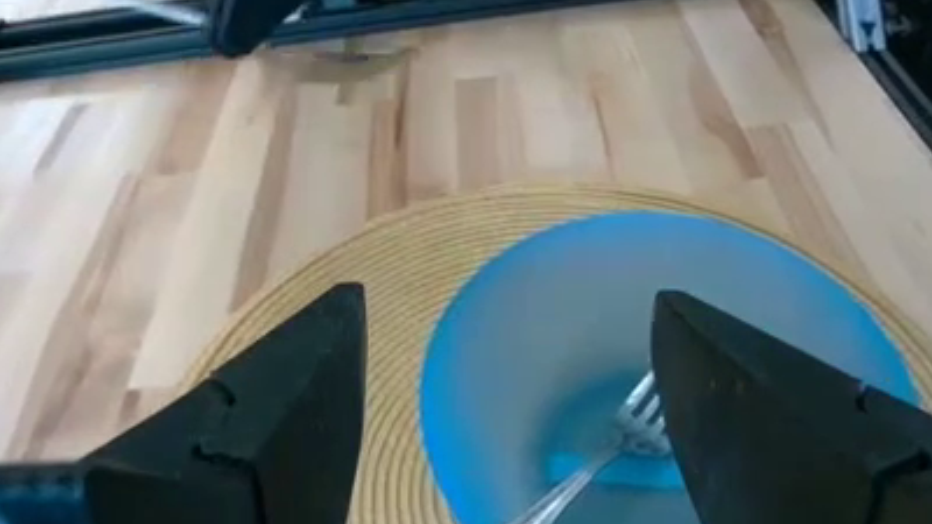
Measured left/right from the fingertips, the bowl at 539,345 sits 3 cm right.
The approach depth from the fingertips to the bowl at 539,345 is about 20 cm.
